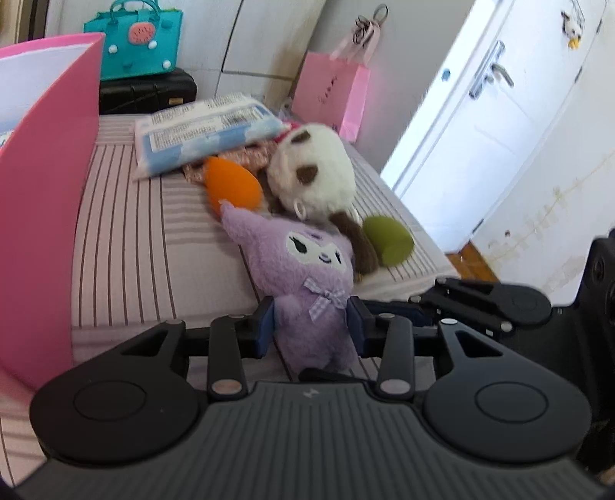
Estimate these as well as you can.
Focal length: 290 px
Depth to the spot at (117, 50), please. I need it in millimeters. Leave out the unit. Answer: 532
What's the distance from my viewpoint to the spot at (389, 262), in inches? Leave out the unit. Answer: 9.6
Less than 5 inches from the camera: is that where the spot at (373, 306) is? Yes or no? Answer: No
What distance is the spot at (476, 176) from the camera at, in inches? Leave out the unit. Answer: 41.5
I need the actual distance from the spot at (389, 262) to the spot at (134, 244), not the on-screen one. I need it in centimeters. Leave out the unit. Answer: 20.5
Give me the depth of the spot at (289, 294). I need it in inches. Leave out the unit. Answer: 6.1
